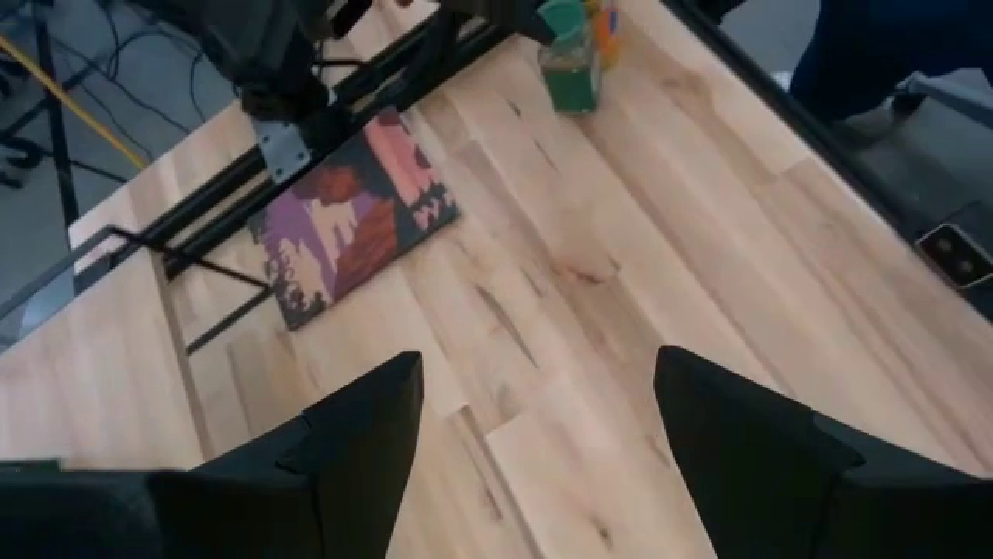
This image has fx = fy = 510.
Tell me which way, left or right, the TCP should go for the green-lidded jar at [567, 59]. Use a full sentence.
To bring the tool in line with the green-lidded jar at [567, 59], nudge it right.
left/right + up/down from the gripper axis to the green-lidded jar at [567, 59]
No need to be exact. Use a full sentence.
The sideways and vertical offset from the gripper's axis to the green-lidded jar at [567, 59] is 4 cm right and 9 cm up.
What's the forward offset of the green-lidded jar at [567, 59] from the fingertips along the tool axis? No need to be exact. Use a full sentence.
Moving straight along its axis, the tool tip reaches the level of the green-lidded jar at [567, 59] after 36 cm.
